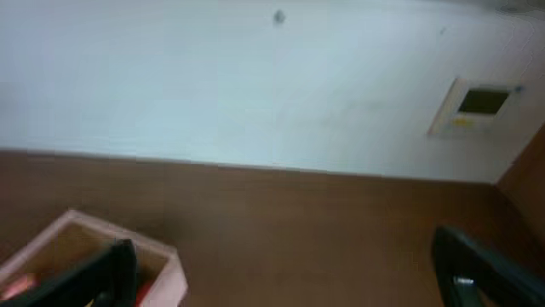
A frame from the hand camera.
Is the box seen at (86, 239) nearer the camera than the wall plate seen at (479, 105), or is it the reverse?
=> The box, I think.
Find the real distance, not the image one, between the box seen at (86, 239) and the wall plate seen at (479, 105). Use inches.
=> 29.4 inches or so.
The surface at (349, 183) vs the surface at (486, 45): how much deeper into the scene is the first? Use inches.
=> It's 6.9 inches deeper.
Which is more close to camera, the surface at (338, 112) or the surface at (243, 167)?
=> Closer: the surface at (338, 112)
Distance of the surface at (136, 43) from camera < 8.3 inches? (Y/N)
=> N
the depth at the surface at (84, 230)? Use inches.
=> Maybe 16.4 inches.
If I'm looking through this camera, how far away is the surface at (102, 112)? Use inches.
=> Approximately 23.3 inches.
How far do you reckon the surface at (243, 167) is from the surface at (486, 45)? Use inches.
=> About 20.8 inches apart.
